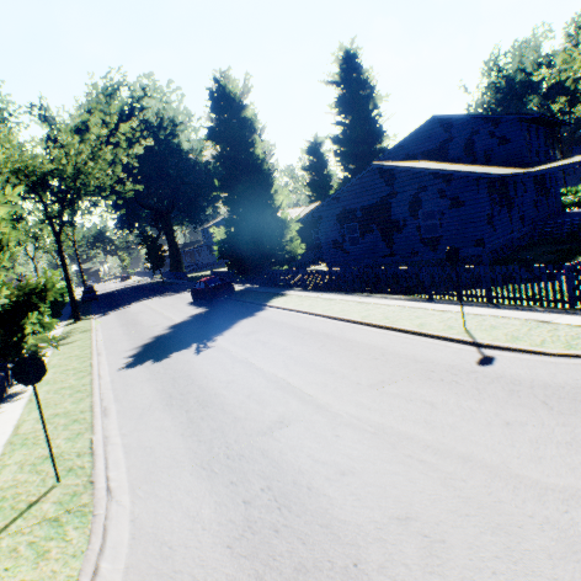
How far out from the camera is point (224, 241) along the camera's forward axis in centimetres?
2823

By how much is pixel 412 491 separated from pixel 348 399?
3079 millimetres

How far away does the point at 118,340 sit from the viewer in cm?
1952

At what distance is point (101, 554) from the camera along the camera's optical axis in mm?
5033

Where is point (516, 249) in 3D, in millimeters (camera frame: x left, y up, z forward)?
(-13600, 2590, 25249)

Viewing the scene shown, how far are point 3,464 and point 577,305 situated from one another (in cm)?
1483

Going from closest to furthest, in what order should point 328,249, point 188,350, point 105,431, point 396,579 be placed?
point 396,579 → point 105,431 → point 188,350 → point 328,249

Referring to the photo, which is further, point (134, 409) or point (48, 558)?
point (134, 409)

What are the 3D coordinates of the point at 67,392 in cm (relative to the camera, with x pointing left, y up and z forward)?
(708, -318, 1196)

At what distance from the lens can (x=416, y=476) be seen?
5.66 m

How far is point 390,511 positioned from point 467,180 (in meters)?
19.4

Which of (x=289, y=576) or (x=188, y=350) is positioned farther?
(x=188, y=350)

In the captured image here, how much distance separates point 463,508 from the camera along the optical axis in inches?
195

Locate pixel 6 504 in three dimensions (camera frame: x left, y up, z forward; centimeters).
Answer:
(478, -357, 634)

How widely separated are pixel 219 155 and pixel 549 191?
84.7 feet

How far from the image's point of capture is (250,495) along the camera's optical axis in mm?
5787

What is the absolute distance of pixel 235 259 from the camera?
27718 mm

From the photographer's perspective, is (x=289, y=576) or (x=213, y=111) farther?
(x=213, y=111)

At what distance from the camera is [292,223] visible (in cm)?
2870

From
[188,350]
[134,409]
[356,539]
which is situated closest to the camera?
[356,539]

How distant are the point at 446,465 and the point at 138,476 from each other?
4.97 m

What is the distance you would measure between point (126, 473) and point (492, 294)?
13.4m

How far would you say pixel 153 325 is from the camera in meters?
22.0
